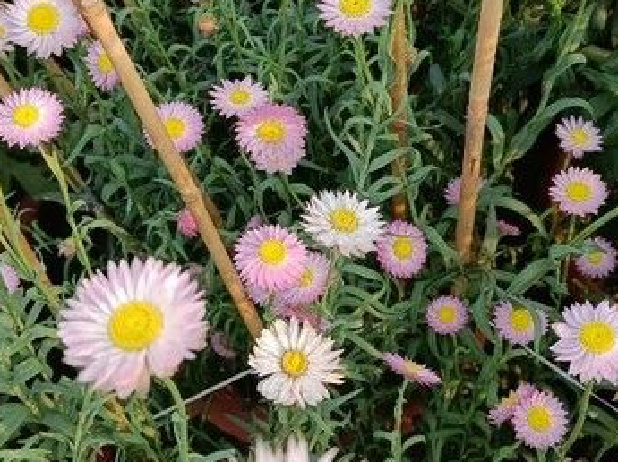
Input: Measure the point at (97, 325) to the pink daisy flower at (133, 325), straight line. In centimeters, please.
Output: approx. 1.4 centimeters
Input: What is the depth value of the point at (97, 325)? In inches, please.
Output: approx. 17.8 inches
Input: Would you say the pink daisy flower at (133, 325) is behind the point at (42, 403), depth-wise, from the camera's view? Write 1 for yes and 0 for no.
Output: 0
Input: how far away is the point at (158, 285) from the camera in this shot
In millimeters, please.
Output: approx. 447 millimeters
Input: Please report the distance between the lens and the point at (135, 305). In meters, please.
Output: approx. 0.448 meters
